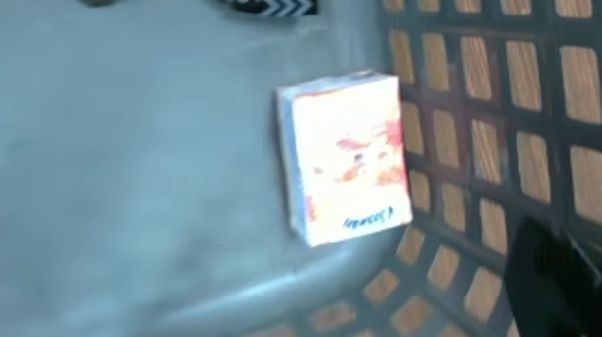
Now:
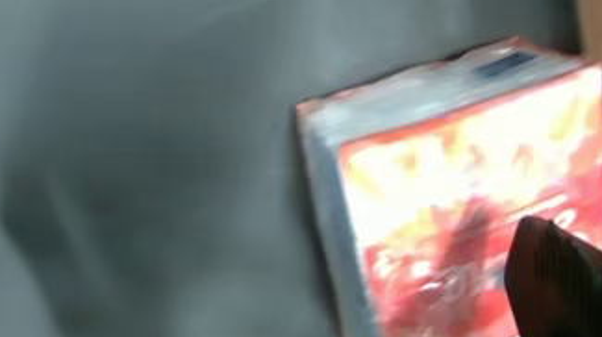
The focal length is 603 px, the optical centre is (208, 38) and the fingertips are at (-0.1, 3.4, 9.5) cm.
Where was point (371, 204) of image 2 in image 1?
[305, 121]
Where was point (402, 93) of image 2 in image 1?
[321, 83]
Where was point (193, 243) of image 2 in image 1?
[226, 150]
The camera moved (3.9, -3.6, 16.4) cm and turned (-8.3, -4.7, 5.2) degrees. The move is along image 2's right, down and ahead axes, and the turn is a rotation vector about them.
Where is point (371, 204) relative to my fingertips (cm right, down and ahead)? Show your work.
Match in image 1: (305, 121)
Lens distortion: small
Corrected for the turn = (305, 121) rotated by (8.3, 4.7, -5.2) degrees = (359, 22)
Disparity in y = 22 - 204 = -182 px
Pixels from centre = 22 - 38 = -16 px
Depth = (focal length * move down - pixels from centre * move ahead) / disparity = (603 * (-3.6) - (-16) * 16.4) / (-182) = (-2170.8 - (-262.4)) / (-182) = -1908.4 / (-182) = 10.5 cm
Right of the camera = (x - centre x) * depth / focal length = (371 - 208) * 10.5 / 603 = 2.8 cm
Down from the camera = (y - centre y) * depth / focal length = (204 - 38) * 10.5 / 603 = 2.9 cm
From the fingertips = (right, down, depth) - fingertips = (2.8, 2.9, 10.5) - (-0.1, 3.4, 9.5) = (2.9, -0.5, 1.0) cm
Between the fingers? maybe
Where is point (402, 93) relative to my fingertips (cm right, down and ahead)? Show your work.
Match in image 1: (321, 83)
Lens distortion: small
Corrected for the turn = (321, 83) rotated by (8.3, 4.7, -5.2) degrees = (373, -17)
Disparity in y = -17 - 93 = -110 px
Pixels from centre = -17 - 38 = -55 px
Depth = (focal length * move down - pixels from centre * move ahead) / disparity = (603 * (-3.6) - (-55) * 16.4) / (-110) = (-2170.8 - (-902)) / (-110) = -1268.8 / (-110) = 11.5 cm
Right of the camera = (x - centre x) * depth / focal length = (402 - 208) * 11.5 / 603 = 3.7 cm
Down from the camera = (y - centre y) * depth / focal length = (93 - 38) * 11.5 / 603 = 1.0 cm
From the fingertips = (right, down, depth) - fingertips = (3.7, 1.0, 11.5) - (-0.1, 3.4, 9.5) = (3.8, -2.4, 2.0) cm
Between the fingers? no
